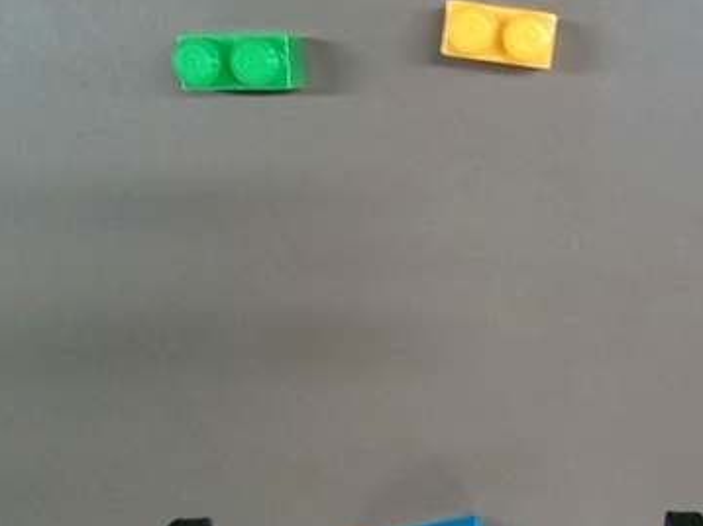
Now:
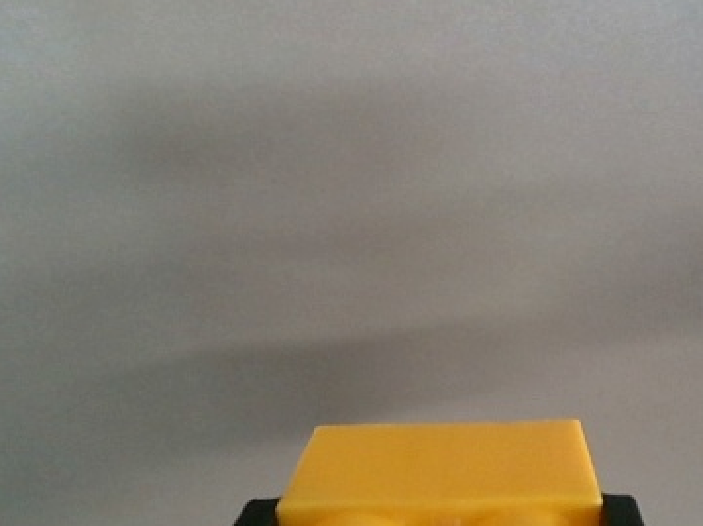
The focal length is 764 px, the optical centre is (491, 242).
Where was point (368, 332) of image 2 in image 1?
[695, 114]
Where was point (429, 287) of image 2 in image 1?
out of view
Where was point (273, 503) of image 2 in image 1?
on the gripper
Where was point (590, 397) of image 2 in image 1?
out of view
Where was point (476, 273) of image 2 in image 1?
out of view
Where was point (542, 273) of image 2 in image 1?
out of view
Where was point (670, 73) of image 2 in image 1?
out of view
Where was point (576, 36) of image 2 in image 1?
out of view
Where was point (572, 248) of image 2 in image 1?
out of view
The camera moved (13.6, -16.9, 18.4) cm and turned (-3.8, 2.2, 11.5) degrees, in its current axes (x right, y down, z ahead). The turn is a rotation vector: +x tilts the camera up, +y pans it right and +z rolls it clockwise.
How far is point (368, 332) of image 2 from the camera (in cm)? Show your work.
In image 1: (695, 114)
Lens distortion: small
With the camera's turn undone = (695, 114) rotated by (3.8, -2.2, -11.5) degrees = (632, 27)
Parallax in y = 27 - 332 = -305 px
Pixels from centre = 27 - 242 = -215 px
Depth = (focal length · move down - pixels from centre · move ahead) / parallax = (764 · (-16.9) - (-215) · 18.4) / (-305) = (-12911.6 - (-3956)) / (-305) = -8955.6 / (-305) = 29.4 cm
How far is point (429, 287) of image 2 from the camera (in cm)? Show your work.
In image 1: out of view, so can't triangulate
Depth by eye ≈ 29.1 cm
